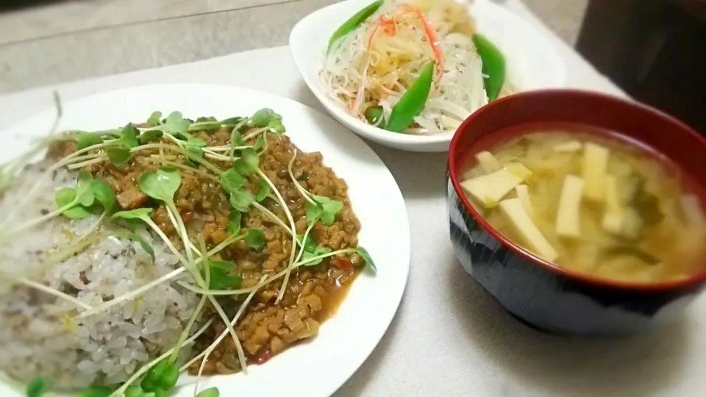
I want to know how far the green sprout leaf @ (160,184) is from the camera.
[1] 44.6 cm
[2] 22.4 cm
1
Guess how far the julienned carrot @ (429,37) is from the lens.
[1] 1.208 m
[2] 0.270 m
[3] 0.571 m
3
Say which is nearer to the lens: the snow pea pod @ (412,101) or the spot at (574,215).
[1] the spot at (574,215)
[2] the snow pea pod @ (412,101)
1
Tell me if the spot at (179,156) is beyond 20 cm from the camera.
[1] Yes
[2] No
1
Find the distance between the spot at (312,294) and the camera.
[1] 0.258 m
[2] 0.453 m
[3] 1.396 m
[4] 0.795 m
2
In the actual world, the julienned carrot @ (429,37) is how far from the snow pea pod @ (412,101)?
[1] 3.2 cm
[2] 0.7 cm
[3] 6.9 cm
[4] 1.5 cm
3
